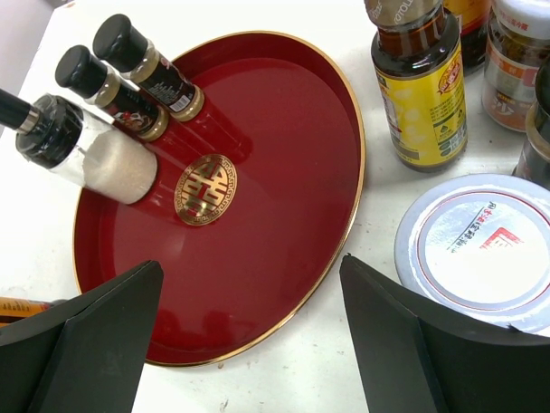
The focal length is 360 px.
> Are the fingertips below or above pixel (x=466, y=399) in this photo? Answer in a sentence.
In the photo, the fingertips are above pixel (x=466, y=399).
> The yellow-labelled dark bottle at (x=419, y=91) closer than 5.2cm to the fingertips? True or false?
False
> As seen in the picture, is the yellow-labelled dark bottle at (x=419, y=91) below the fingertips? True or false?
False.
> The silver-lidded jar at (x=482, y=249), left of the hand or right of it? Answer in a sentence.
Relative to the end effector, the silver-lidded jar at (x=482, y=249) falls on the right.
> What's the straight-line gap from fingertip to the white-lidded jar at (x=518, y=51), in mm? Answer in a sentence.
The white-lidded jar at (x=518, y=51) sits 159mm from the gripper's fingertips.
